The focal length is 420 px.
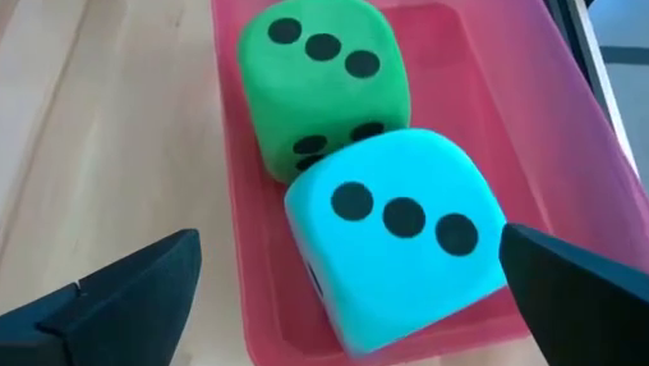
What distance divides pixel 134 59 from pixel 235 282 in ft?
0.599

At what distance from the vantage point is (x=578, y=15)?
0.302 meters

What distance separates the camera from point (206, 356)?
22.1cm

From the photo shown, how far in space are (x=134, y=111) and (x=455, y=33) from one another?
0.787 ft

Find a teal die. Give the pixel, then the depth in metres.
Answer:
(401, 233), 0.164 metres

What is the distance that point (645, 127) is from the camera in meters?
1.264

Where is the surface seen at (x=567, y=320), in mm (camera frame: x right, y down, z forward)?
(49, 28, 84)

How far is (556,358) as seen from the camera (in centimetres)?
8.8

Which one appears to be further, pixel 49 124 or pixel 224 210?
pixel 49 124

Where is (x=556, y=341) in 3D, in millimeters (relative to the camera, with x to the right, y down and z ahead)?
(49, 33, 88)

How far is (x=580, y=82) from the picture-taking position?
22.7cm

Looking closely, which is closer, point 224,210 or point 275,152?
point 275,152

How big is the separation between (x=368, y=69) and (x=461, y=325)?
13.9 cm

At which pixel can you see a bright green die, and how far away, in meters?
[321, 78], 0.194 meters

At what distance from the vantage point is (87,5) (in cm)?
32.1

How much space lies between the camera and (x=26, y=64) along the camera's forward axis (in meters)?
0.297

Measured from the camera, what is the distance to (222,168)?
267 millimetres

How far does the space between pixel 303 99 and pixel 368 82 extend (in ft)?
0.102

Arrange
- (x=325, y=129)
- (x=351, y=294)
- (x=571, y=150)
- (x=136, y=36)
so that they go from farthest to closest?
(x=136, y=36) → (x=571, y=150) → (x=325, y=129) → (x=351, y=294)
